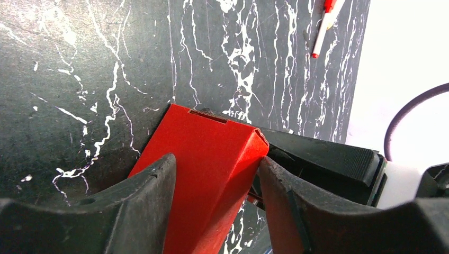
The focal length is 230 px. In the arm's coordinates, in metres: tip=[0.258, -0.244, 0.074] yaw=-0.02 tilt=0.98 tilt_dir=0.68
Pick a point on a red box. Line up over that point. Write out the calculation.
Red box: at (218, 146)
Going straight down, the gripper lands at: (216, 156)
Offset right in the image ~ -0.004 m
Offset up in the image ~ 0.009 m
Image right, in the arm's axes = (cos(yaw), sin(yaw)) = (cos(-0.02), sin(-0.02)) = (1.000, -0.020)
Image up, in the arm's axes = (-sin(yaw), cos(yaw)) = (0.020, 1.000)
Move = offset right * image right + offset up * image up = -0.004 * (1.000, -0.020) + 0.009 * (0.020, 1.000) = (-0.004, 0.009) m
New position = tip + move = (0.258, -0.244) + (-0.004, 0.009) = (0.254, -0.235) m
Distance to move = sqrt((-0.004)**2 + 0.009**2) = 0.010 m
Lined up to begin with (within 0.02 m)? 0.010 < 0.02, so yes
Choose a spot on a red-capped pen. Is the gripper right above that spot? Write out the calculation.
Red-capped pen: at (323, 28)
Going straight down, the gripper lands at: (216, 156)
Offset right in the image ~ 0.299 m
Offset up in the image ~ 0.104 m
Image right, in the arm's axes = (cos(yaw), sin(yaw)) = (cos(-0.02), sin(-0.02)) = (1.000, -0.020)
Image up, in the arm's axes = (-sin(yaw), cos(yaw)) = (0.020, 1.000)
Move = offset right * image right + offset up * image up = 0.299 * (1.000, -0.020) + 0.104 * (0.020, 1.000) = (0.301, 0.098) m
New position = tip + move = (0.258, -0.244) + (0.301, 0.098) = (0.559, -0.146) m
Distance to move = sqrt(0.301**2 + 0.098**2) = 0.317 m
Lined up (within 0.02 m)? 0.317 >= 0.02, so no
